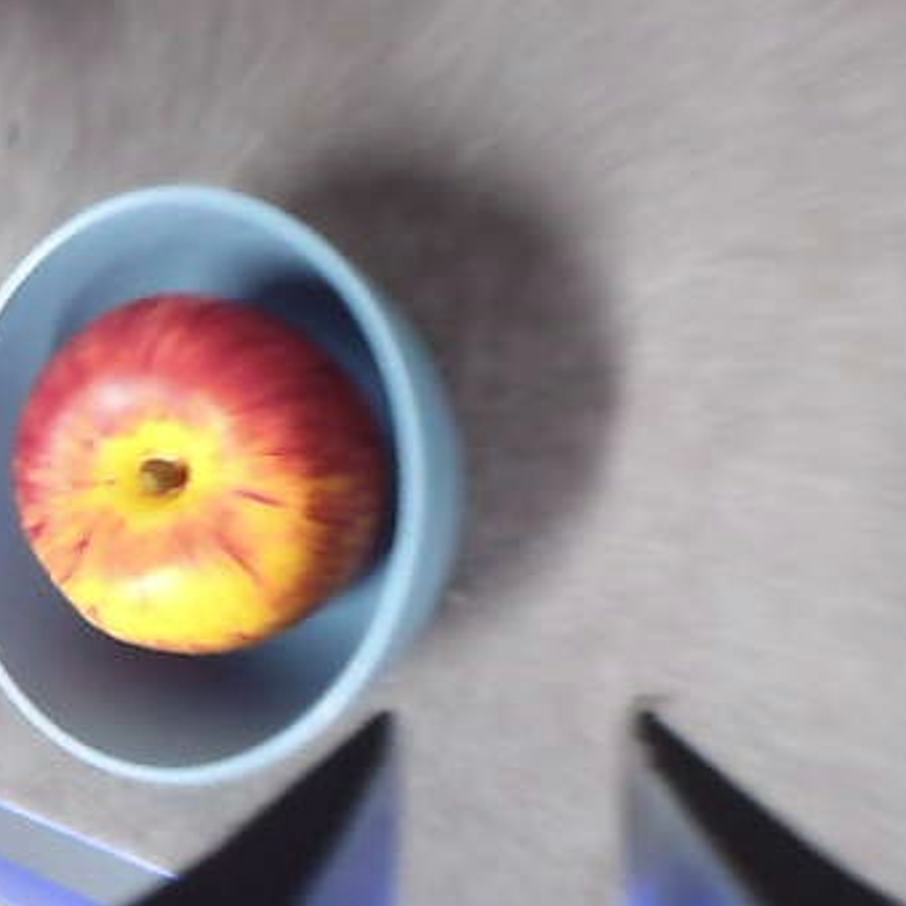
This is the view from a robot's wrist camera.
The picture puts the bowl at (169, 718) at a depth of 0.266 meters.
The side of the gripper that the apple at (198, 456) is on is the left.
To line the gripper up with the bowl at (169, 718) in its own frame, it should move 0.077 meters left and 0.067 meters down.
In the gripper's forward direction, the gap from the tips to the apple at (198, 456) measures 0.109 meters.
